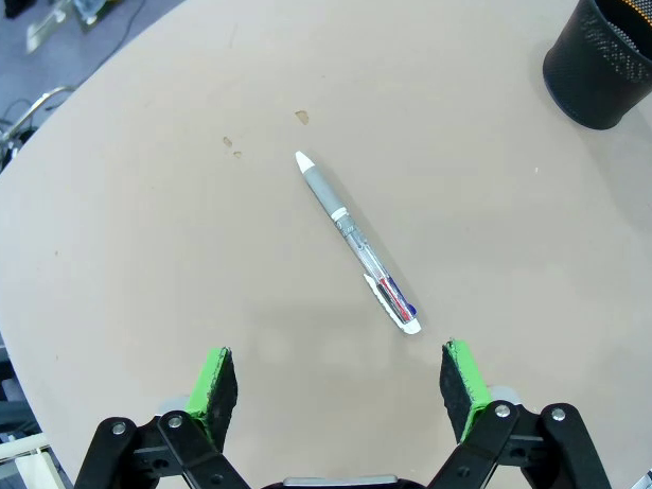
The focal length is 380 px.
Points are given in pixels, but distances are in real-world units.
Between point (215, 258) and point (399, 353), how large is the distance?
13.9 centimetres

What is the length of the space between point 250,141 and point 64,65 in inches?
68.56

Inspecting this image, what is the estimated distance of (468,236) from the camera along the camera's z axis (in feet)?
0.779

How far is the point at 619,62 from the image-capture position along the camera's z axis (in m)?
0.156

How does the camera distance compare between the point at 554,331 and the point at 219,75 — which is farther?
the point at 219,75

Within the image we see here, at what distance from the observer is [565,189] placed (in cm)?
23.1

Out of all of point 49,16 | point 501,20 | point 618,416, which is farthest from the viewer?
point 49,16

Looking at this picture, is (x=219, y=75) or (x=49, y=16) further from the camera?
(x=49, y=16)

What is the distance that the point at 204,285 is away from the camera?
0.844ft

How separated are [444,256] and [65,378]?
12.74 inches

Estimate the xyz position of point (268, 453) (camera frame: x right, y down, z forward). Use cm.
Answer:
(-4.0, 14.4, 23.7)

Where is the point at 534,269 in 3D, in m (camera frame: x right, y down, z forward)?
(0.138, 0.016, 0.228)

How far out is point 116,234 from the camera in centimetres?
27.3

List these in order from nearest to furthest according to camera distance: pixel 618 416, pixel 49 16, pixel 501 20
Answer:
1. pixel 618 416
2. pixel 501 20
3. pixel 49 16

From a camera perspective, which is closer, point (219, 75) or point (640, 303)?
point (640, 303)

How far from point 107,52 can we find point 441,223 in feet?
5.466

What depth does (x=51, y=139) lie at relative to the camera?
0.976 ft

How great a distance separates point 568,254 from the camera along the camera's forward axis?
0.226m

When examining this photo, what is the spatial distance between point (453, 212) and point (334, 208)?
0.078m

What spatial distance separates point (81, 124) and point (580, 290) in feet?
1.415

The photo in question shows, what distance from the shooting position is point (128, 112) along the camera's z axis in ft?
0.938

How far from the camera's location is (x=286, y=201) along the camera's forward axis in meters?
0.257

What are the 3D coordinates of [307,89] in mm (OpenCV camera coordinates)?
(-13, -113, 265)
